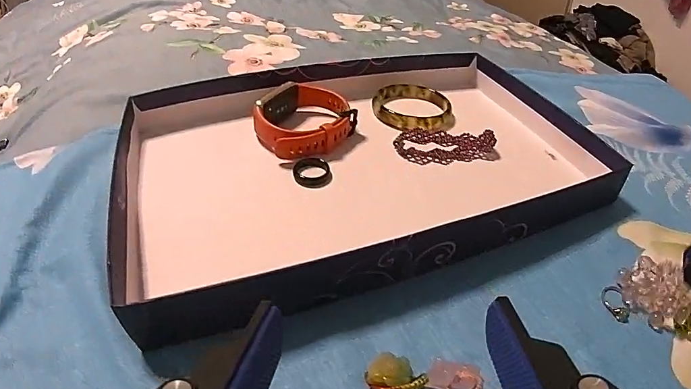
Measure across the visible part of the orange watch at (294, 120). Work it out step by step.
Actual size ≈ 6.7 cm
Edge pixels: (255, 127), (356, 110)
Apparent size = √((356 - 255)² + (127 - 110)²) = 102 px
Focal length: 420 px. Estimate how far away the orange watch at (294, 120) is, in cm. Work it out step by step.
Depth = focal length · actual size / apparent size = 420 · 6.7 / 102 = 27.6 cm
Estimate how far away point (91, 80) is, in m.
0.426
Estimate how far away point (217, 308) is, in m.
0.149
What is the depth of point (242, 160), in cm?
25.1
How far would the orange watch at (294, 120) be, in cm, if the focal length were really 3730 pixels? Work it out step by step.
Depth = focal length · actual size / apparent size = 3730 · 6.7 / 102 = 245.0 cm
